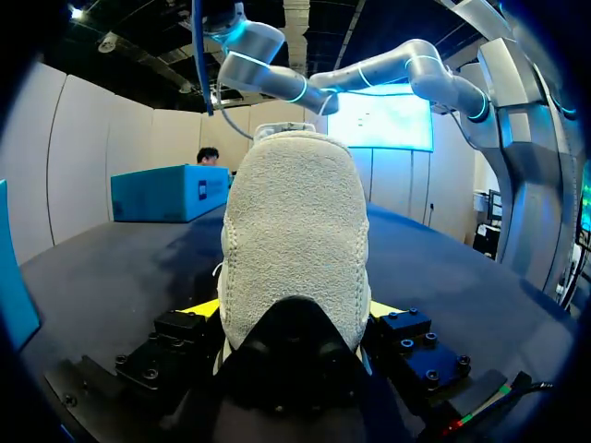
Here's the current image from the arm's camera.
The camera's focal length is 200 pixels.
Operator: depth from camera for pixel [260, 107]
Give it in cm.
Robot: Somewhere near 222.3 centimetres.
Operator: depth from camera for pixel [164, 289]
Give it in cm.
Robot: Somewhere near 16.4 centimetres.
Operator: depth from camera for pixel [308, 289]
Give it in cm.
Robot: Somewhere near 7.7 centimetres.
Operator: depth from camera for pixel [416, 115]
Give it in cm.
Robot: Somewhere near 124.3 centimetres.
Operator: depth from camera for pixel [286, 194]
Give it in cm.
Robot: Somewhere near 8.4 centimetres.
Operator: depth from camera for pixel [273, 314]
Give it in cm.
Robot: Somewhere near 6.9 centimetres.
